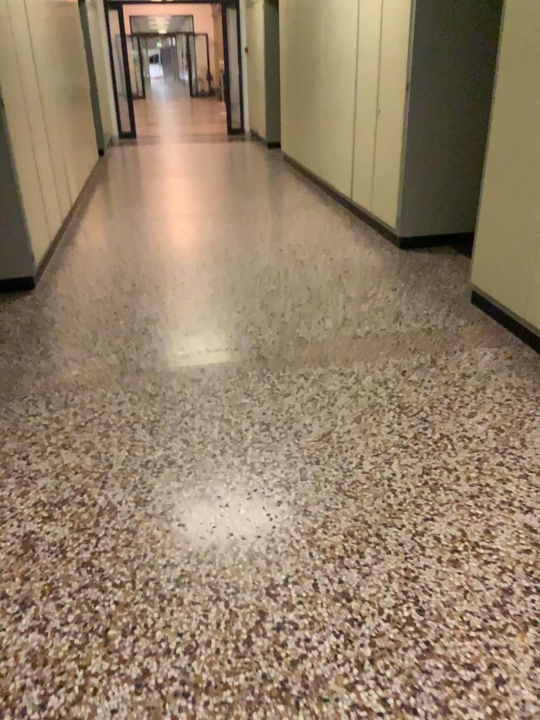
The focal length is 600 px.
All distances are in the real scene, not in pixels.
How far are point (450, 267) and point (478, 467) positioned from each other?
7.92 ft

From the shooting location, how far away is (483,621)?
160 centimetres

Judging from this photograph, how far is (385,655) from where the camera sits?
1.52 m

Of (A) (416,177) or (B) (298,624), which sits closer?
(B) (298,624)

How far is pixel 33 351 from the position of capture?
10.4 feet

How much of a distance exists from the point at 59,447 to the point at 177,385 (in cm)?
64

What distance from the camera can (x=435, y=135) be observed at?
4324mm

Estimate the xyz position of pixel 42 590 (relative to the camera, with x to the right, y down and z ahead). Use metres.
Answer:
(-0.65, 0.69, 1.72)

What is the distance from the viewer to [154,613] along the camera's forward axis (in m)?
1.65

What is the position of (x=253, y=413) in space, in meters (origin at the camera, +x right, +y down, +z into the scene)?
(-0.07, 0.26, 2.58)

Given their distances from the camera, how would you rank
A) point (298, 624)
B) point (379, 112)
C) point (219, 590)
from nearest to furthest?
point (298, 624)
point (219, 590)
point (379, 112)

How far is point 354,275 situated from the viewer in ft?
13.6

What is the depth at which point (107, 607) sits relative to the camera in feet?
5.47

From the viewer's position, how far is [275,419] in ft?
8.32

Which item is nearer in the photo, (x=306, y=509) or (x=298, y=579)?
(x=298, y=579)

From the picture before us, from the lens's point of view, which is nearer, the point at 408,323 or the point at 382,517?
the point at 382,517

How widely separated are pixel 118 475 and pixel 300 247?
9.53 ft

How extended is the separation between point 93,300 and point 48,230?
121 centimetres

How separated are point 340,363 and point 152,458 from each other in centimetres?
111

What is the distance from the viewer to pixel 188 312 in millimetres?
3615

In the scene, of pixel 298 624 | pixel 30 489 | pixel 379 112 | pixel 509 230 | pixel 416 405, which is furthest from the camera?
pixel 379 112

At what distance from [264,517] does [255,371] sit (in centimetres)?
104

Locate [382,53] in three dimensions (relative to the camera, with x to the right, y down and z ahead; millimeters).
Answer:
(882, -2318, 4656)
